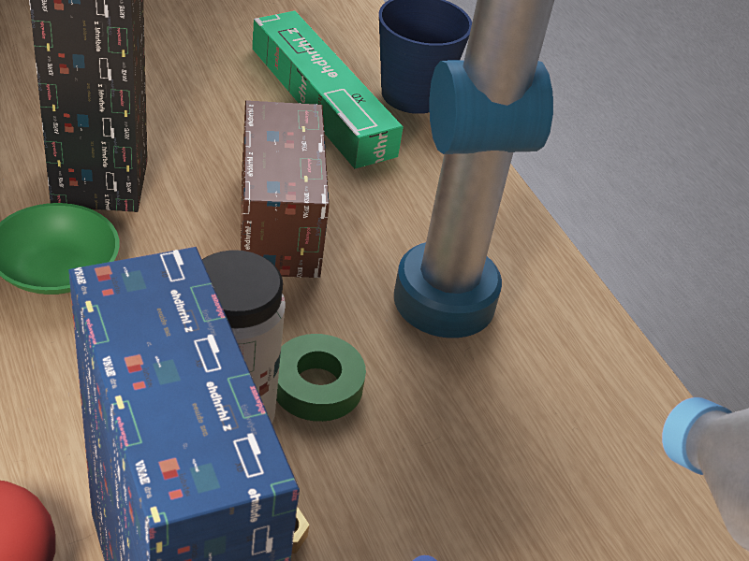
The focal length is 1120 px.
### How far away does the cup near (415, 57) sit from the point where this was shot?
approx. 100.9 cm

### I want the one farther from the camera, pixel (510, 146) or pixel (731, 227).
pixel (731, 227)

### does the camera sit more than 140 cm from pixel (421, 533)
nope

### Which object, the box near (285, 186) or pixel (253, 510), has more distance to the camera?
the box near (285, 186)

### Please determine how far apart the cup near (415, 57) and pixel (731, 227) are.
approx. 128.2 cm

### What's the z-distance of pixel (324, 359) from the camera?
approx. 81.1 cm

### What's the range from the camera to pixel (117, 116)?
approx. 84.9 cm

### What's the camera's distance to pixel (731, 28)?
approx. 266.8 cm

